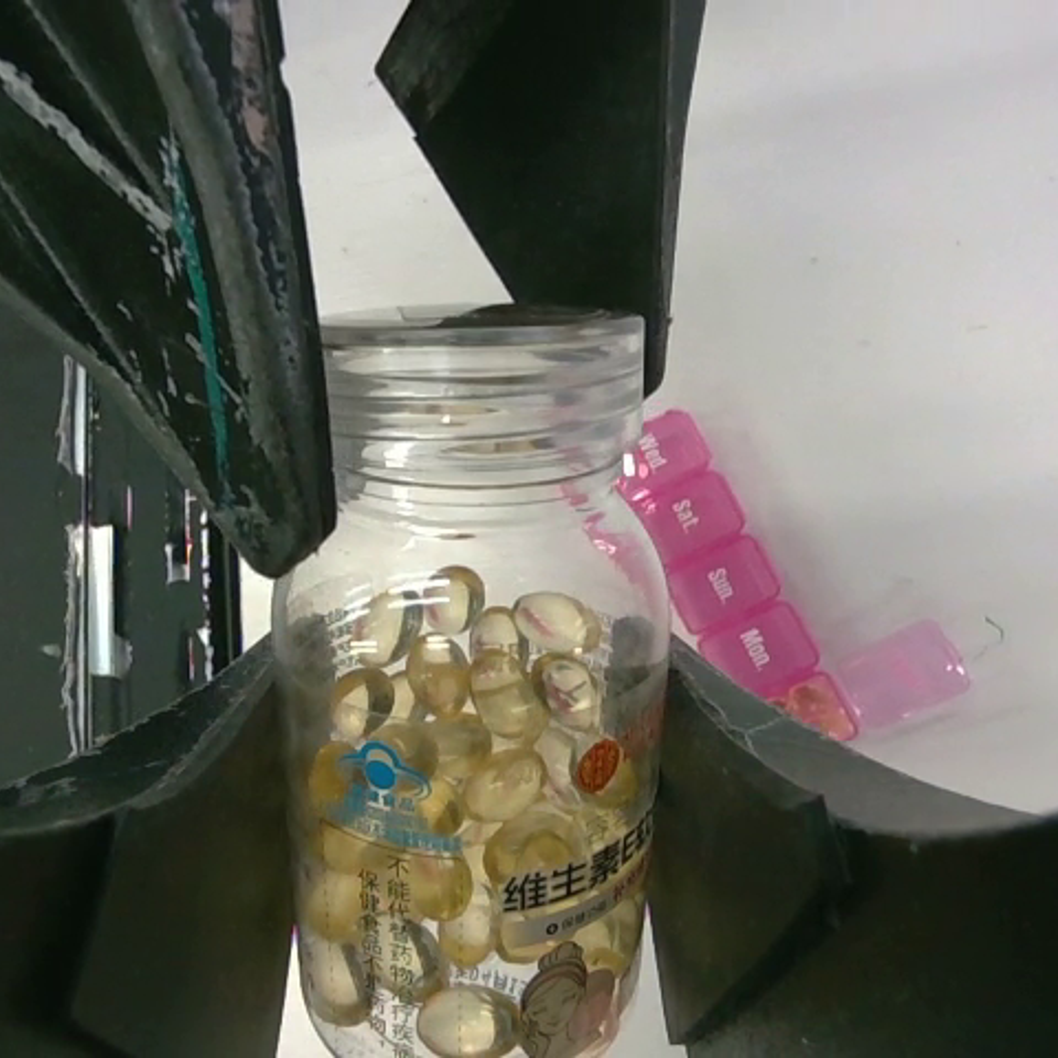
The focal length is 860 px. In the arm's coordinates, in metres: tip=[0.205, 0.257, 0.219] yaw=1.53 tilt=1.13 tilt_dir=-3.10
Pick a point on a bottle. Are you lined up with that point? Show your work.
Bottle: at (472, 638)
Where the gripper would land if lowered straight down: (474, 628)
Gap right in the picture ≈ 0.010 m
Gap up in the picture ≈ -0.009 m
Picture right, in the arm's axes = (cos(yaw), sin(yaw)) = (cos(1.53), sin(1.53)) = (0.041, 0.999)
Picture up, in the arm's axes = (-sin(yaw), cos(yaw)) = (-0.999, 0.041)
Move = gap right × picture right + gap up × picture up = 0.010 × (0.041, 0.999) + (-0.009) × (-0.999, 0.041) = (0.009, 0.010) m
Goal = tip + move = (0.205, 0.257) + (0.009, 0.010) = (0.214, 0.267) m
Length of the move = √(0.009² + 0.010²) = 0.013 m
Lined up (within 0.02 m)? 0.013 < 0.02, so yes
